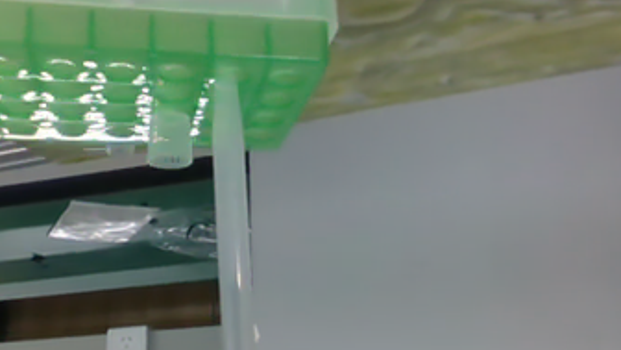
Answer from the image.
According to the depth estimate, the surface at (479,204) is 752 mm from the camera.
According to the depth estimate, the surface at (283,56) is 243 mm from the camera.
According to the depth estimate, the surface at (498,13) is 510 mm from the camera.
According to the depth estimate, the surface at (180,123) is 265 mm from the camera.
